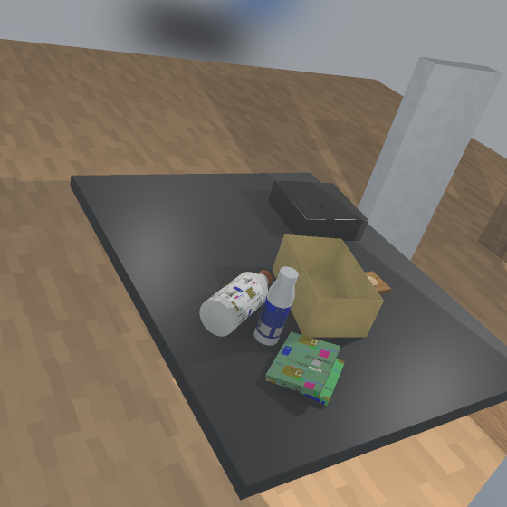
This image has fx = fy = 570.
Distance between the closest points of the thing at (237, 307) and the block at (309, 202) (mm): 231 millimetres
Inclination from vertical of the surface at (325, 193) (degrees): 90 degrees
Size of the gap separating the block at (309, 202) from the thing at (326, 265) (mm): 114 millimetres
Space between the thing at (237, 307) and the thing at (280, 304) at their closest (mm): 16 millimetres
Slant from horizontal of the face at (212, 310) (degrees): 90 degrees
